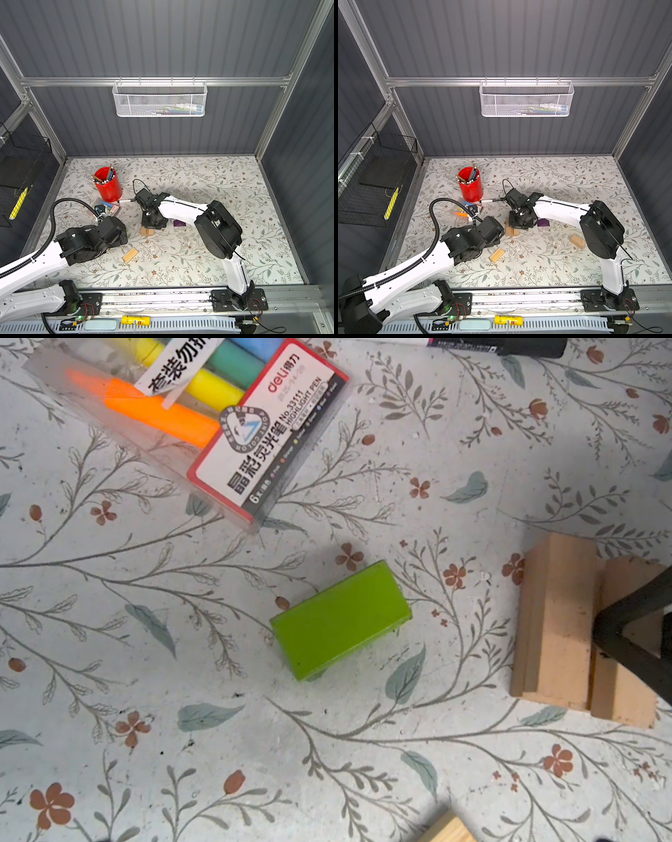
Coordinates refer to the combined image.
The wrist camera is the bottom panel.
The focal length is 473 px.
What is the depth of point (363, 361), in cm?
27.5
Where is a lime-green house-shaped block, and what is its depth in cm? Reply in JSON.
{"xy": [339, 619], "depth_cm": 21.7}
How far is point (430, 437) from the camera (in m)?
0.270
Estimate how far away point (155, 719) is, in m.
0.229
